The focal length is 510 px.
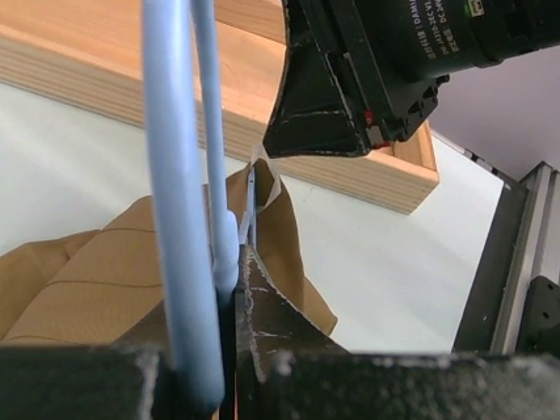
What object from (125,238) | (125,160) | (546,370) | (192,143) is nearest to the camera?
(546,370)

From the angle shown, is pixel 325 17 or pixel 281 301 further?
pixel 325 17

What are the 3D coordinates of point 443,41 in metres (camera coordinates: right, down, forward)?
(0.066, -0.069, 0.212)

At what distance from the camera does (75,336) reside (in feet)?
0.906

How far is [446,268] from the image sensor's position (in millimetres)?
514

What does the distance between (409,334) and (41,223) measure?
1.030 ft

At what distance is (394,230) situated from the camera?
1.706ft

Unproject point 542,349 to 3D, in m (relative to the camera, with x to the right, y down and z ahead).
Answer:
(0.219, 0.117, 0.452)

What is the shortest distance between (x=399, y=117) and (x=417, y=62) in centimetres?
2.5

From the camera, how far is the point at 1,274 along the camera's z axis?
332mm

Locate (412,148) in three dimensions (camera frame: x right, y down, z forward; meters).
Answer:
(0.138, -0.064, 0.549)

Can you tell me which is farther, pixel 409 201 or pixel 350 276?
pixel 409 201

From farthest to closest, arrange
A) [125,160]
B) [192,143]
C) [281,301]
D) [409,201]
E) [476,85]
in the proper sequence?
[476,85]
[409,201]
[125,160]
[281,301]
[192,143]

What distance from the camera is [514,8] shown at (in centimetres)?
19.4

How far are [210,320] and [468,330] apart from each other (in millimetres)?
450

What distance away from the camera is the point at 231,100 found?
1.779ft

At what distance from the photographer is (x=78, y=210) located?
1.302ft

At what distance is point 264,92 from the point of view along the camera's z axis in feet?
1.880

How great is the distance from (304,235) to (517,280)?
0.223m

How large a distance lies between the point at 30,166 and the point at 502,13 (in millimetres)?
359

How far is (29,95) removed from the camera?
0.450 m

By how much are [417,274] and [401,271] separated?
16mm

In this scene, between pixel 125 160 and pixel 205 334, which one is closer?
pixel 205 334
